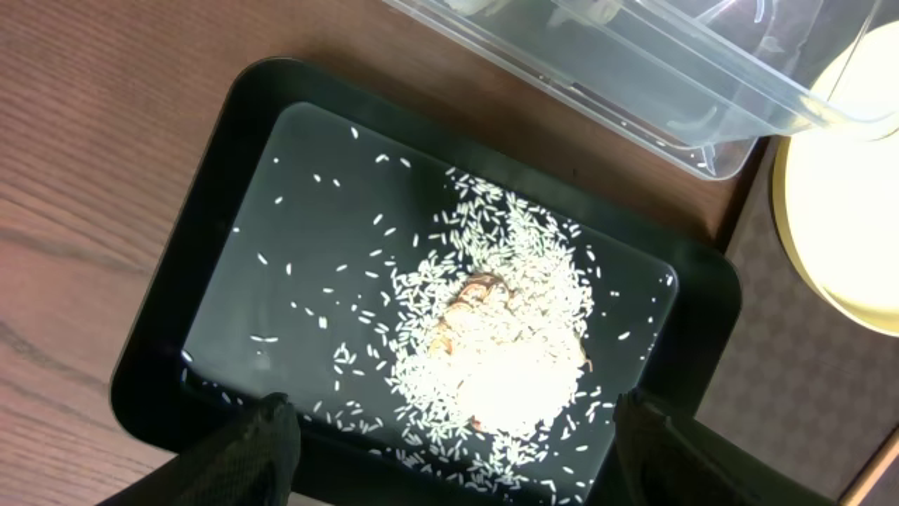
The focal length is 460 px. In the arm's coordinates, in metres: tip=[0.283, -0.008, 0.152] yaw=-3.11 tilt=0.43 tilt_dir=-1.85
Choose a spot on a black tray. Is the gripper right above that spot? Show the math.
Black tray: at (170, 408)
Going straight down, the gripper lands at: (410, 301)
Error right in the picture ~ -0.123 m
Error up in the picture ~ -0.053 m
Picture right, in the arm's axes = (cos(yaw), sin(yaw)) = (cos(-3.11), sin(-3.11)) = (-1.000, -0.032)
Picture up, in the arm's axes = (-sin(yaw), cos(yaw)) = (0.032, -1.000)
Move = error right * picture right + error up * picture up = -0.123 * (-1.000, -0.032) + (-0.053) * (0.032, -1.000) = (0.121, 0.057) m
Goal = tip + move = (0.283, -0.008) + (0.121, 0.057) = (0.404, 0.049) m
Distance to move = sqrt(0.121**2 + 0.057**2) = 0.134 m
Lined up (within 0.02 m)? 0.134 >= 0.02, so no
